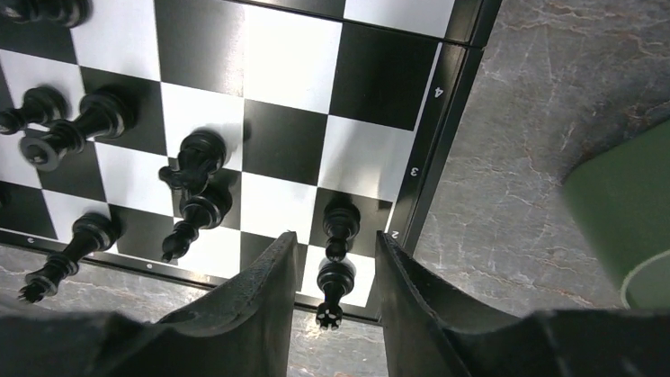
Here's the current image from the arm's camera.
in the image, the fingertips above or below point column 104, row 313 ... above
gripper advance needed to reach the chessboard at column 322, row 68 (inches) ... 1.5
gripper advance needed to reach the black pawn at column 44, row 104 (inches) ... 1.7
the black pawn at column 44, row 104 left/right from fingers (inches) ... left 4.5
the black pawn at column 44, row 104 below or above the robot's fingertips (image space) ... above
